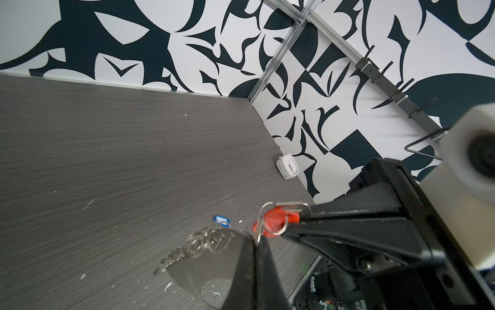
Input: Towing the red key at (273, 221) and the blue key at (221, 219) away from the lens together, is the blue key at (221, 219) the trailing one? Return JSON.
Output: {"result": "no"}
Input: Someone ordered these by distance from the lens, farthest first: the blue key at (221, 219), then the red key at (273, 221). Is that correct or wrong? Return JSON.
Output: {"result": "correct"}
